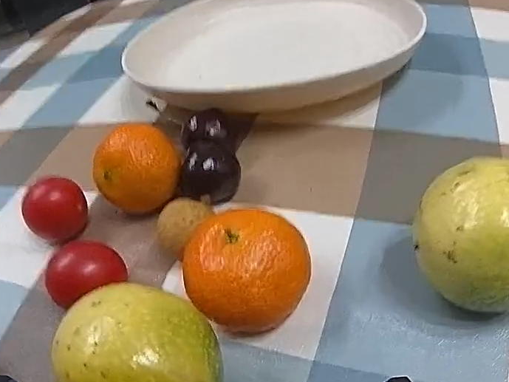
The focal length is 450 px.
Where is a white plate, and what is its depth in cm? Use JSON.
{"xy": [295, 43], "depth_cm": 30.6}
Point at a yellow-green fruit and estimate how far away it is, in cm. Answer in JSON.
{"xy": [134, 354], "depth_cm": 12.0}
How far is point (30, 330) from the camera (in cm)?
20.2
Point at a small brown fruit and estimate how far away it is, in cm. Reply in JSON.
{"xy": [179, 217], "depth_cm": 18.8}
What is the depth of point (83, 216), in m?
0.23
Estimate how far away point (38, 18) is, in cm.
228.7
